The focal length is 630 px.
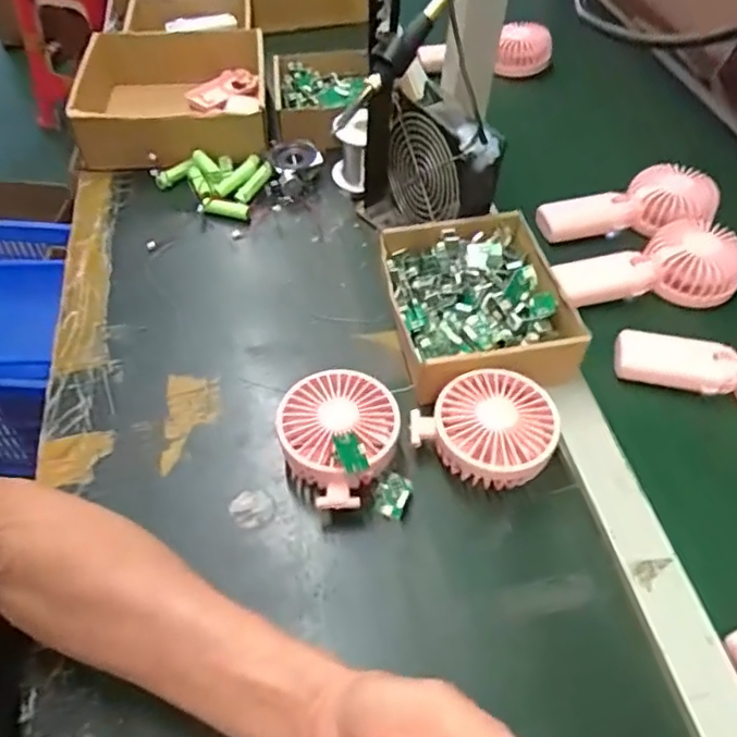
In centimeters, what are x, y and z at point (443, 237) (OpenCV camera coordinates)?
(6.8, -11.8, 57.4)

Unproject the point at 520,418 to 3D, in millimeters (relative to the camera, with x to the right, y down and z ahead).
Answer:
(111, 36, 463)

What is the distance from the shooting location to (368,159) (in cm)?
64.7

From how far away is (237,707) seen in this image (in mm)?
315

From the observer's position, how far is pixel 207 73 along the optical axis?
2.654 feet

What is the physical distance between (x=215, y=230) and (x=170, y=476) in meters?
0.281

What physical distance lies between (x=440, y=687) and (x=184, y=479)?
260 millimetres

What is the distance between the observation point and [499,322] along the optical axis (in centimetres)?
50.9

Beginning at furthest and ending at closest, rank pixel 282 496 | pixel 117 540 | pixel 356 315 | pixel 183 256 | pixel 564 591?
pixel 183 256 > pixel 356 315 > pixel 282 496 > pixel 564 591 > pixel 117 540

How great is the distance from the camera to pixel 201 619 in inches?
13.15

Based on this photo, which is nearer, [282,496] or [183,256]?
[282,496]

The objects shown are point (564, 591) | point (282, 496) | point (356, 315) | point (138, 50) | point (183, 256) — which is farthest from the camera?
point (138, 50)

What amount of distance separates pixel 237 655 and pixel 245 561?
0.378 ft

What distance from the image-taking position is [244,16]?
88.3 cm

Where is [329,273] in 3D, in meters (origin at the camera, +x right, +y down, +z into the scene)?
(-0.038, -0.091, 0.609)

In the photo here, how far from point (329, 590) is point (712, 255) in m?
0.453

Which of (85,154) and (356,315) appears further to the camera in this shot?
(85,154)

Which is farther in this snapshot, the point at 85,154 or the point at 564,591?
the point at 85,154

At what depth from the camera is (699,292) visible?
0.587 m

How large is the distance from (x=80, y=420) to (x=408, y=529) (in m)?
0.273

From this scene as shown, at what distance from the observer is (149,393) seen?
1.719 feet

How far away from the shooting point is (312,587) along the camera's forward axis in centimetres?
42.6

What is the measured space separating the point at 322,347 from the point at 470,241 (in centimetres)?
16.3
